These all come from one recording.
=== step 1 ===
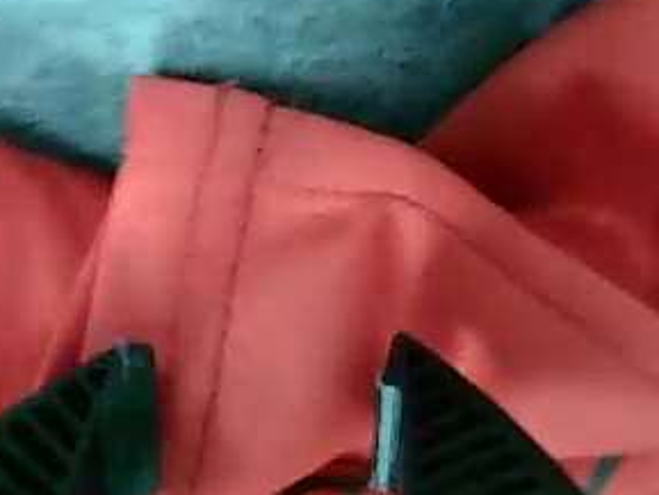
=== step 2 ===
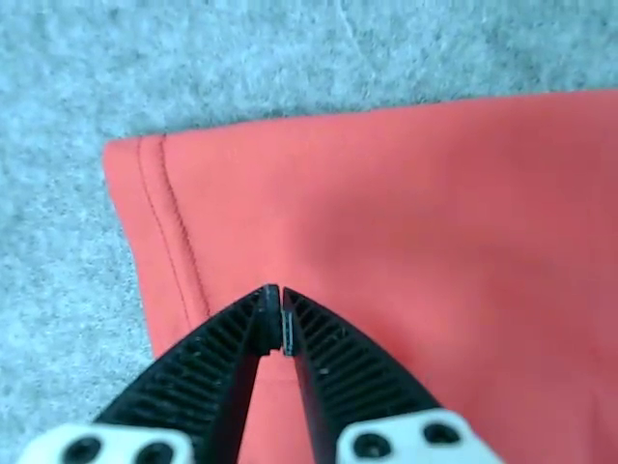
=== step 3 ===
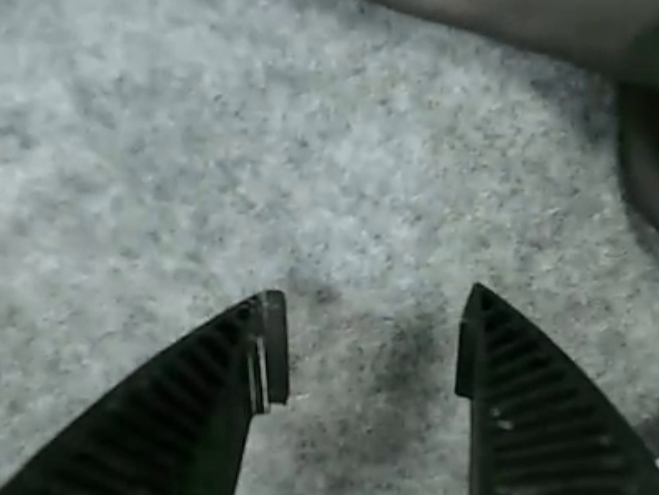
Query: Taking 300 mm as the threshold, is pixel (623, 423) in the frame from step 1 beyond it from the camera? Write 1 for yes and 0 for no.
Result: 0
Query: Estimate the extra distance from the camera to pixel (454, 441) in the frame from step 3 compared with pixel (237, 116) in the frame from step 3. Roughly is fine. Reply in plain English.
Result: About 29 mm.
